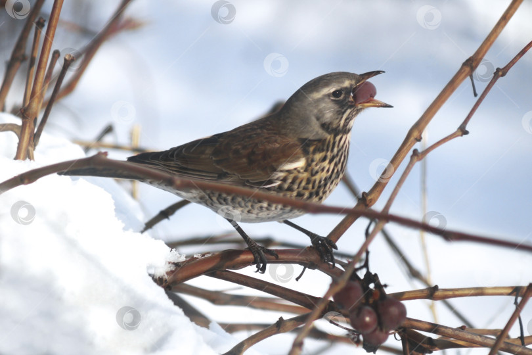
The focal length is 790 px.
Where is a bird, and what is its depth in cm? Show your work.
Location: (271, 157)
Edge pixels: (61, 173), (387, 104)
Span in the image = √((387 − 61)² + (173 − 104)²) = 333 px
True span ≈ 23.5 cm
Depth = focal length × true span / span in the image = 790 × 23.5 / 333 = 55.8 cm
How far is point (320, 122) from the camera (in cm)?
56.2
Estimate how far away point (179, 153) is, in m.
0.582
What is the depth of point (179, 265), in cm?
41.8
